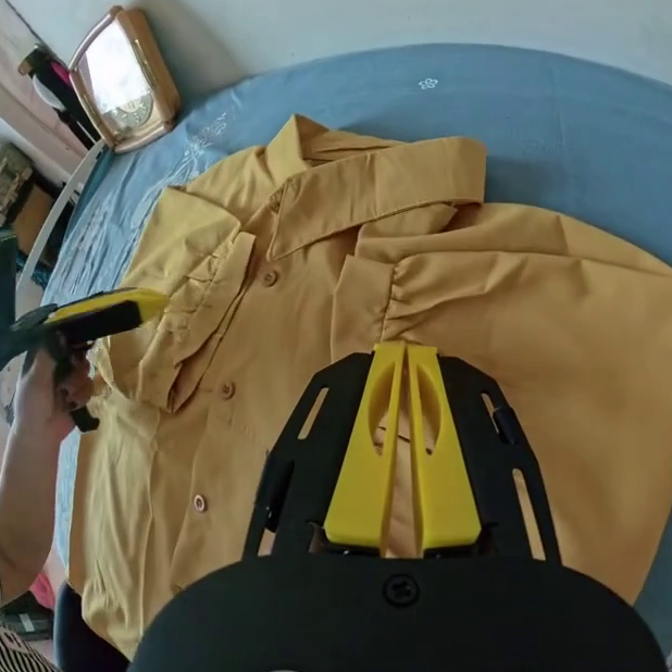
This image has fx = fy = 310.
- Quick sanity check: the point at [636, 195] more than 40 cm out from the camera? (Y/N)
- N.
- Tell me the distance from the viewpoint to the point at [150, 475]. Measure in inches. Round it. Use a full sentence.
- The point at [150, 475] sits 13 in from the camera.
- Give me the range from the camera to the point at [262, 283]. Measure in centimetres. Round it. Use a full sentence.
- The estimated depth of the point at [262, 283] from the camera is 33 cm.
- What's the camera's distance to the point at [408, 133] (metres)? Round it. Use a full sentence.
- Along the camera's viewing axis, the point at [408, 133] is 0.32 m out.
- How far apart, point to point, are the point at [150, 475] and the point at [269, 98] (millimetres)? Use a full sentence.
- The point at [150, 475] and the point at [269, 98] are 668 mm apart.
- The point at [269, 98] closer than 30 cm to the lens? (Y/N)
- N.
